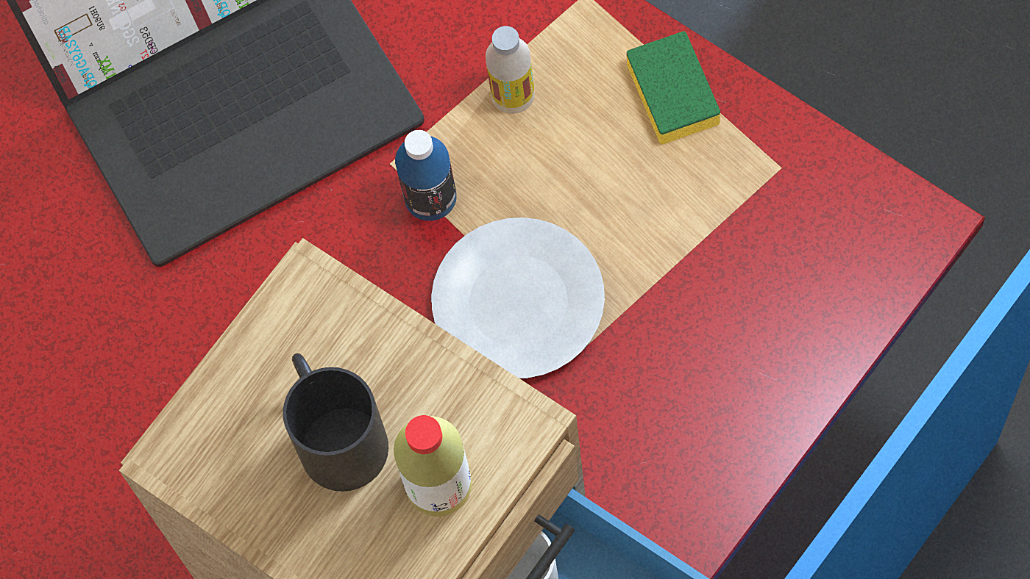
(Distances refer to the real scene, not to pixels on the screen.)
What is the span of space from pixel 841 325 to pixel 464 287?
42.3 cm

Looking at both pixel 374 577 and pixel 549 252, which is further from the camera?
pixel 549 252

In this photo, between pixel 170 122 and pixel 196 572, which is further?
pixel 170 122

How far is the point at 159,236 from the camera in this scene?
9.108 feet

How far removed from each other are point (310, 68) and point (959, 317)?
1055 millimetres

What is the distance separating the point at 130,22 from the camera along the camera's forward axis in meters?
2.810

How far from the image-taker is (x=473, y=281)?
274.0 centimetres

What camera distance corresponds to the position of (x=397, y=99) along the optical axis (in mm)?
2823

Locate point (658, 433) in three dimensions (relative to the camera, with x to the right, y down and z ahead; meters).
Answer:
(0.158, 0.158, 2.664)

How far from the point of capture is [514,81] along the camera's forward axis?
274.6cm

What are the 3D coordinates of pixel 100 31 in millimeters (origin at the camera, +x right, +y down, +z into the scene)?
(-477, -297, 2799)

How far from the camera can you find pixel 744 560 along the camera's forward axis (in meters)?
3.270

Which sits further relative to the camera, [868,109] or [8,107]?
[868,109]

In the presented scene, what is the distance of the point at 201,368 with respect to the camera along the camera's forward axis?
2203 mm

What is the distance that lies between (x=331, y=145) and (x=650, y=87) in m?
0.374

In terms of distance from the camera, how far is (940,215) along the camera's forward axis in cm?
274.1

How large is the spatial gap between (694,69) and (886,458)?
569 millimetres
